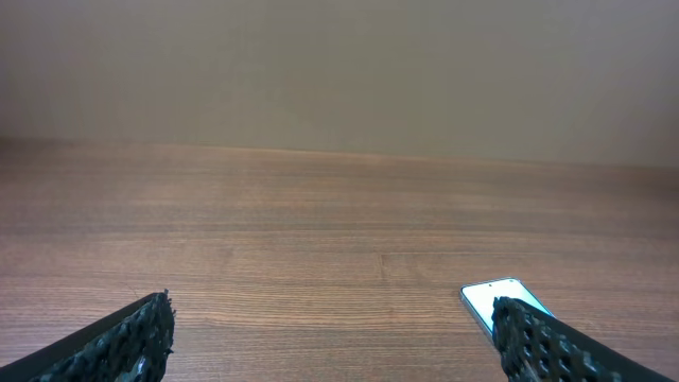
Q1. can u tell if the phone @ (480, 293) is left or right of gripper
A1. right

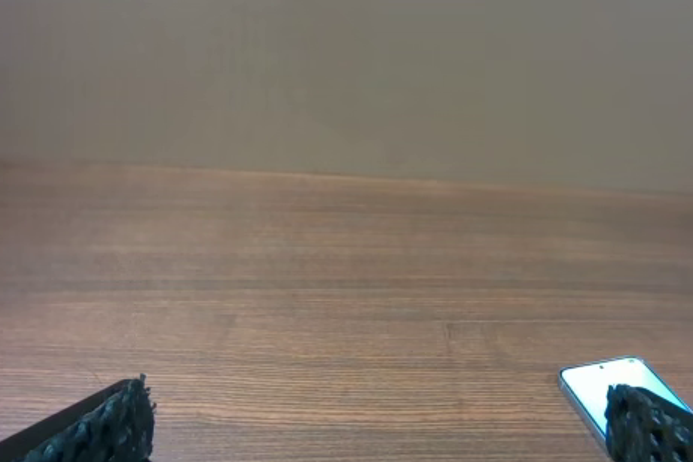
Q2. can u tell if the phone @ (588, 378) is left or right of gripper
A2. right

